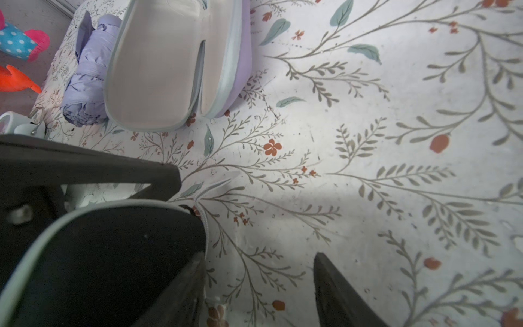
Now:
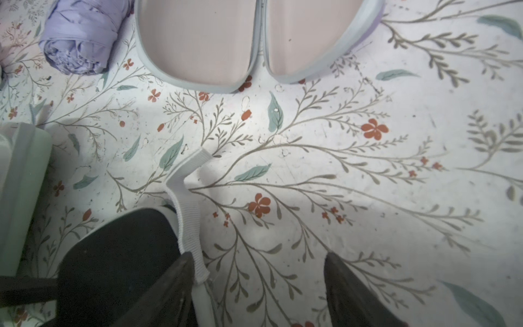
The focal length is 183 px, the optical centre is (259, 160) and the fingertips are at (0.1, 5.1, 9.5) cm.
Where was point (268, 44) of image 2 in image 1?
[203, 88]
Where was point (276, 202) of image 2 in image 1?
[205, 211]
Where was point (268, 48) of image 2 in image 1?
[202, 90]
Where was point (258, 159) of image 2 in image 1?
[196, 178]
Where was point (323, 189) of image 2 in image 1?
[236, 198]
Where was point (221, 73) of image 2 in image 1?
[168, 116]
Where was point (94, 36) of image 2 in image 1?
[94, 97]
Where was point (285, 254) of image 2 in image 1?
[208, 253]
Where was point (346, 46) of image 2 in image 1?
[227, 86]
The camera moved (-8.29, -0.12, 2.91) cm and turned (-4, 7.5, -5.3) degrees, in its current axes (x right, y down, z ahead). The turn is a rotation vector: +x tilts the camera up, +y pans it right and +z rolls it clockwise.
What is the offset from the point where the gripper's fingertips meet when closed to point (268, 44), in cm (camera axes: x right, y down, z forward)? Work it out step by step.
Match in image 1: (203, 88)
Lens distortion: small
Corrected for the turn = (203, 88) rotated by (4, -7.5, 5.3) degrees = (181, 62)
Parallax in x = 181 - 268 = -87 px
Pixels from centre = 181 - 259 = -78 px
Depth = (focal length * move right - pixels from centre * move ahead) / parallax = (183 * (-8.29) - (-78) * 2.91) / (-87) = (-1517.07 - (-226.98)) / (-87) = -1290.09 / (-87) = 14.8 cm
Right of the camera: about 0.7 cm
Down from the camera: about -8.7 cm
Offset = (right, down, depth) - fingertips = (0.7, -8.7, 14.8) - (0.1, 5.1, 9.5) = (0.6, -13.8, 5.3) cm
Between the fingers? no
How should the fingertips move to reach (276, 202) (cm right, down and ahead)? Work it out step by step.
Match in image 1: (205, 211)
Lens distortion: small
Corrected for the turn = (205, 211) rotated by (4, -7.5, 5.3) degrees = (175, 193)
Parallax in x = 175 - 276 = -101 px
Pixels from centre = 175 - 259 = -84 px
Depth = (focal length * move right - pixels from centre * move ahead) / parallax = (183 * (-8.29) - (-84) * 2.91) / (-101) = (-1517.07 - (-244.44)) / (-101) = -1272.63 / (-101) = 12.6 cm
Right of the camera: about 1.2 cm
Down from the camera: about 2.7 cm
Offset = (right, down, depth) - fingertips = (1.2, 2.7, 12.6) - (0.1, 5.1, 9.5) = (1.1, -2.4, 3.1) cm
Between the fingers? no
